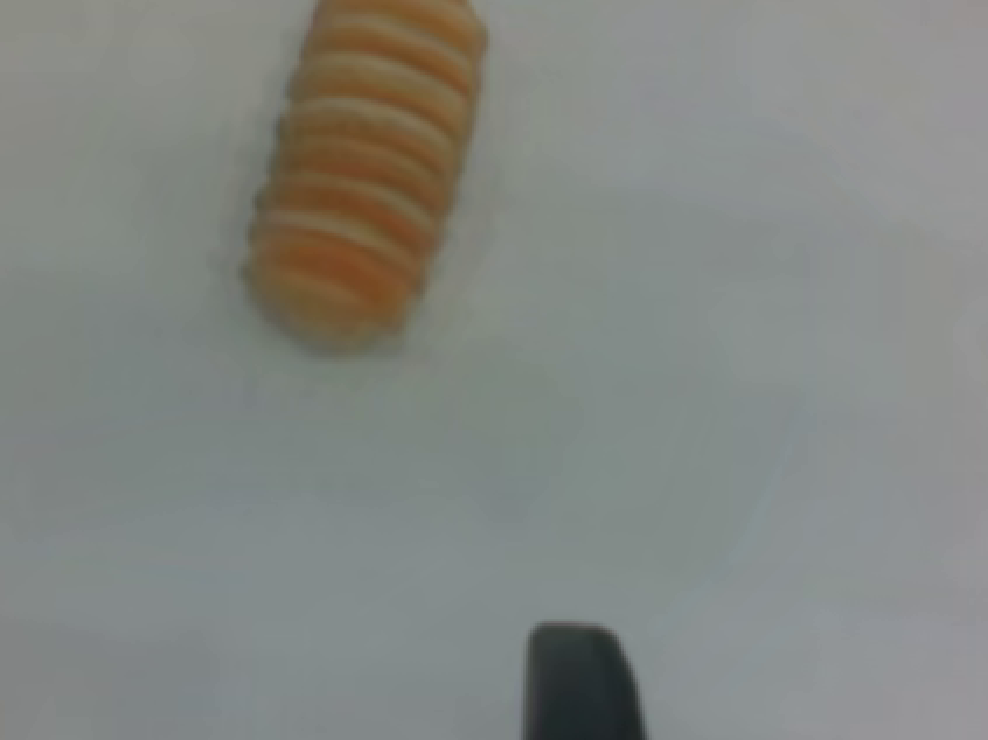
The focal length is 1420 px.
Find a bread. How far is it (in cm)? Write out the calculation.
Position in the image: (384, 92)
Endpoints: (282, 129), (455, 177)
Span in the image = √((455 − 282)² + (177 − 129)²) = 180 px
Physical span ≈ 6.0 cm
Depth = focal length × physical span ÷ span in the image = 1420 × 6.0 ÷ 180 = 47.3 cm
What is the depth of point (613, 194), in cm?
50.4
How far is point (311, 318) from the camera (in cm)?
45.0
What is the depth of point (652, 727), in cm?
42.3
